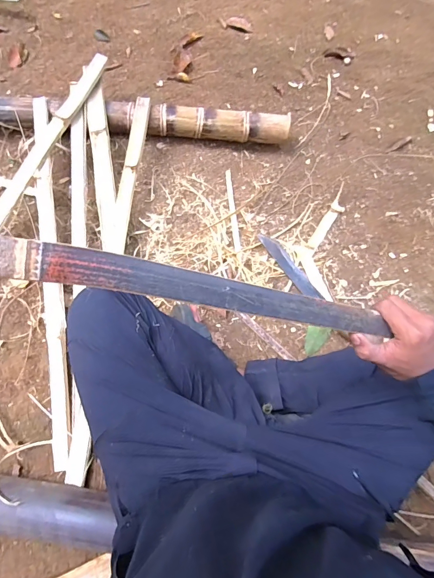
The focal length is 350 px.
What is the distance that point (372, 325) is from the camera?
0.432m

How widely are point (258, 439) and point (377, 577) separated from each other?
30.0 centimetres

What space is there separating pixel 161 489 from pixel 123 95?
1014 millimetres

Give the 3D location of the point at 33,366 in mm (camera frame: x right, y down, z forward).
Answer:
(-413, 172, 779)

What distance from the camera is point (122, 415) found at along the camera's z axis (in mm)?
527

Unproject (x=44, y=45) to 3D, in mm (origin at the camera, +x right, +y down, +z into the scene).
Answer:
(-587, -829, 1085)

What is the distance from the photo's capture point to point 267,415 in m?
0.649

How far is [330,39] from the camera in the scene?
1160mm

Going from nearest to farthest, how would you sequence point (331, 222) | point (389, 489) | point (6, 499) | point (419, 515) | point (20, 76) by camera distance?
1. point (389, 489)
2. point (6, 499)
3. point (419, 515)
4. point (331, 222)
5. point (20, 76)

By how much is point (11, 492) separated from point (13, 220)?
611mm

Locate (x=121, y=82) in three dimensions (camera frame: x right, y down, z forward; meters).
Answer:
(-0.302, -0.654, 1.029)

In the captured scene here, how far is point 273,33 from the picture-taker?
1134mm

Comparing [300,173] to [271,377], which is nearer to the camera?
[271,377]

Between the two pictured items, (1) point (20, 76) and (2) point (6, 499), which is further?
(1) point (20, 76)

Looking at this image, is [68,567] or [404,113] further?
[404,113]

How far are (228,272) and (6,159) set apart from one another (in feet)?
2.374

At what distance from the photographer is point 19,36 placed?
1.103 m

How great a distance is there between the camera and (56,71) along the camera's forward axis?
3.400 ft

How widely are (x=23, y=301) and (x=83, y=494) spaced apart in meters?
0.447

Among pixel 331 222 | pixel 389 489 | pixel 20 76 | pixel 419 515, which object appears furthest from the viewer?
pixel 20 76

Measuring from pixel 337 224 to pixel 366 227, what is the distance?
2.96 inches

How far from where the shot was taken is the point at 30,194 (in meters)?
0.862

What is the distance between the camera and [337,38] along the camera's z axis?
3.820ft
